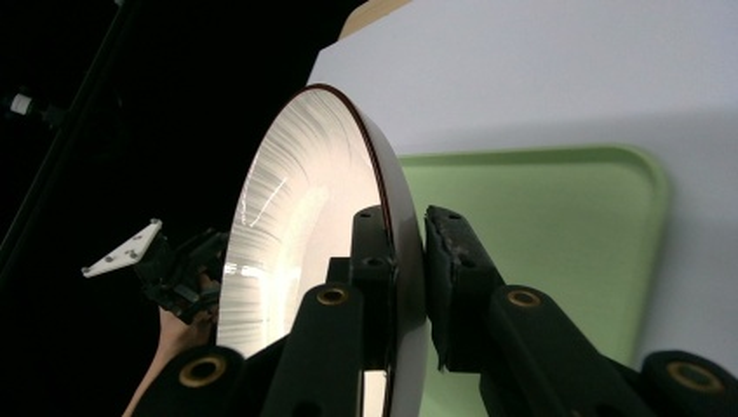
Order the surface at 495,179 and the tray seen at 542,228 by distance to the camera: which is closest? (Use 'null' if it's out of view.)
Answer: The tray seen at 542,228.
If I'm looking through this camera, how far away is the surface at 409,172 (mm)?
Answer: Around 353 mm.
